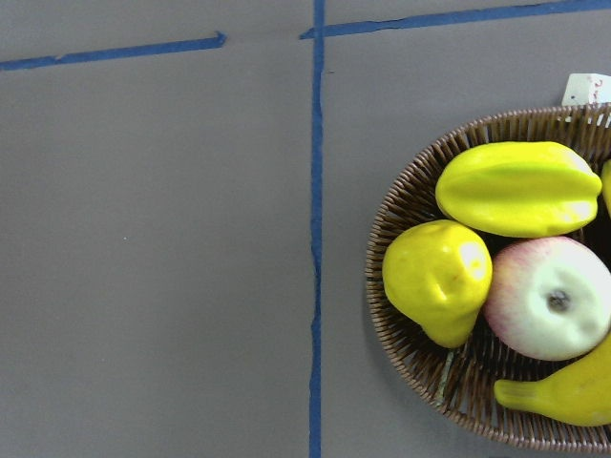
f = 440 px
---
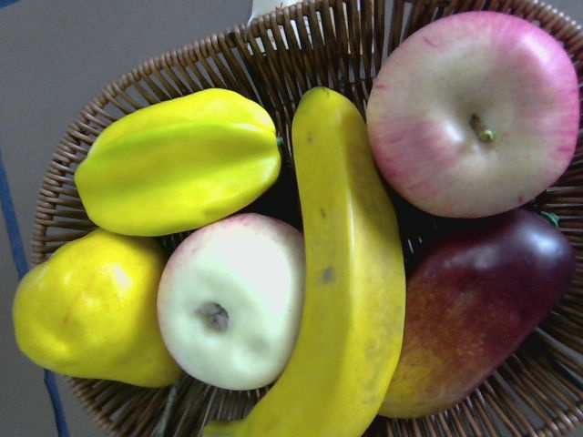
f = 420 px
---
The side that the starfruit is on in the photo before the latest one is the right.
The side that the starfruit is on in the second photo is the left.
